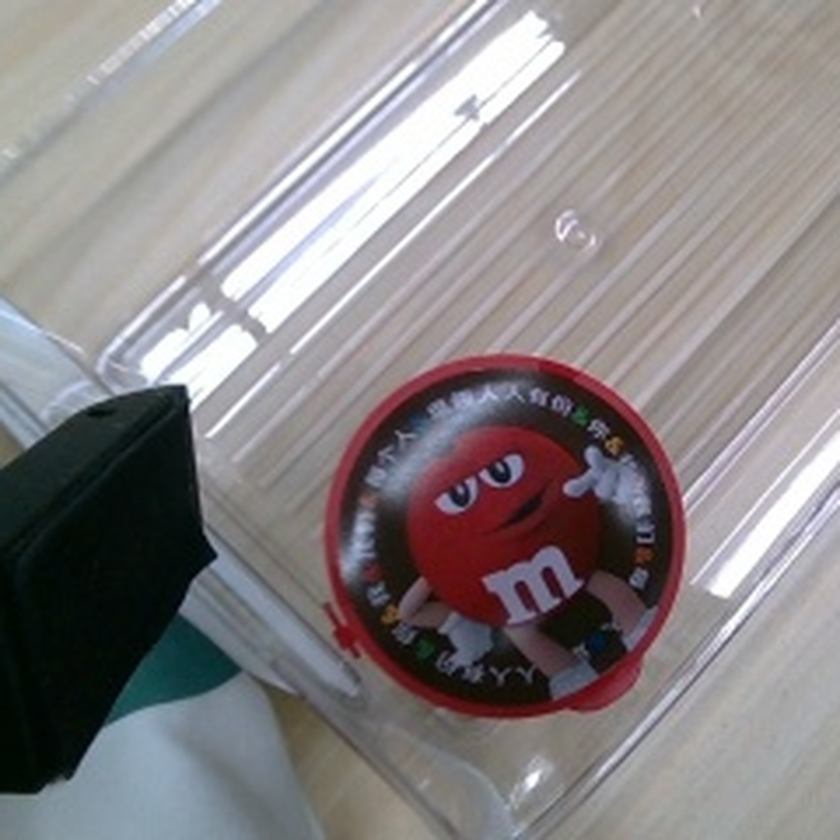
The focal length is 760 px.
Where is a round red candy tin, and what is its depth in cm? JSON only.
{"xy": [509, 523], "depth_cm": 13.2}
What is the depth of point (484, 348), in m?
0.22
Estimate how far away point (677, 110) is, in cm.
23.6
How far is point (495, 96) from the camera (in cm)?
23.4
